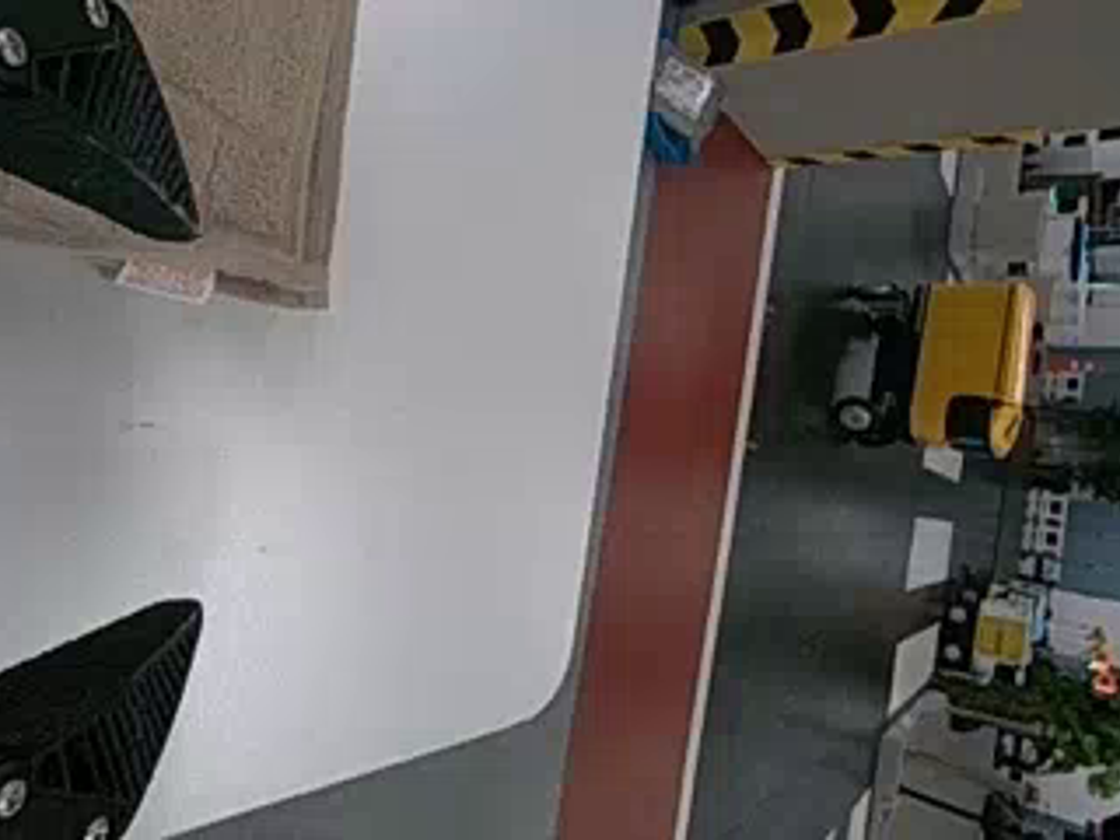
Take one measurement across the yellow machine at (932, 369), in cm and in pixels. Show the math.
Real span: about 72.9 cm
Opposite edges: (925, 442), (942, 285)
Span in pixels = sqrt((942 - 925)^2 + (442 - 285)^2) = 158 px
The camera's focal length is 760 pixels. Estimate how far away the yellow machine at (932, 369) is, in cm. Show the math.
Distance from the camera = focal length * real span / span in pixels = 760 * 72.9 / 158 = 350.7 cm
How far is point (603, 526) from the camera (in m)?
2.091
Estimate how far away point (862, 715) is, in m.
4.996
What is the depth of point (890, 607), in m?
5.325
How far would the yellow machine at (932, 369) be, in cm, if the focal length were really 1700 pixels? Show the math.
Distance from the camera = focal length * real span / span in pixels = 1700 * 72.9 / 158 = 784.4 cm
